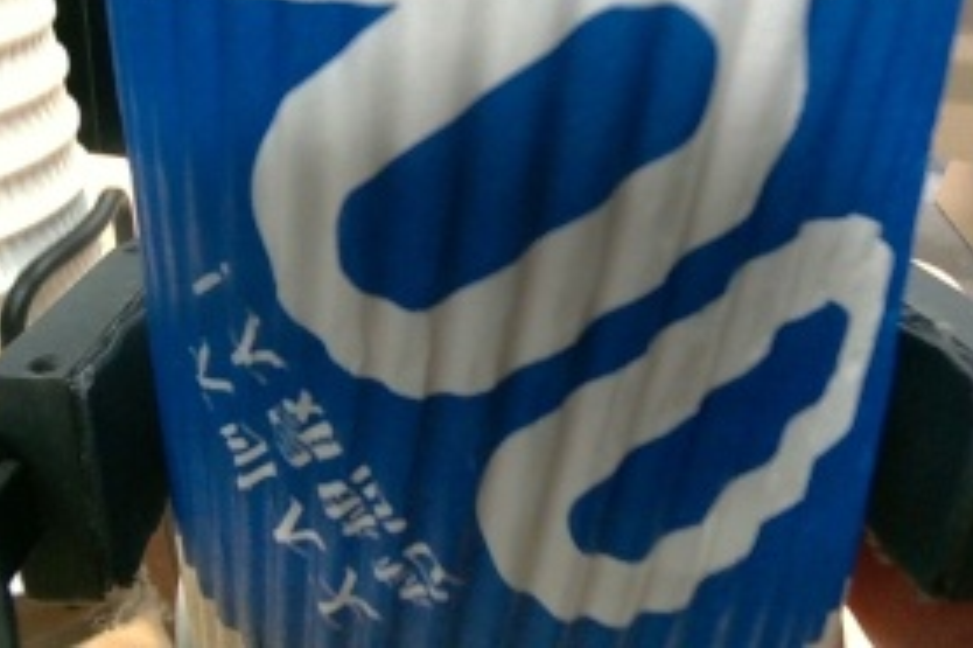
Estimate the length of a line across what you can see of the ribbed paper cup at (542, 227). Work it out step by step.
True size ~ 5.6 cm
Edge pixels: (141, 227), (911, 227)
Size in pixels = 911 - 141 = 770 px
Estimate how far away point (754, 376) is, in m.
0.053
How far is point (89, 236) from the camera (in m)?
0.206
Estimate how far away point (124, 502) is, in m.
0.072
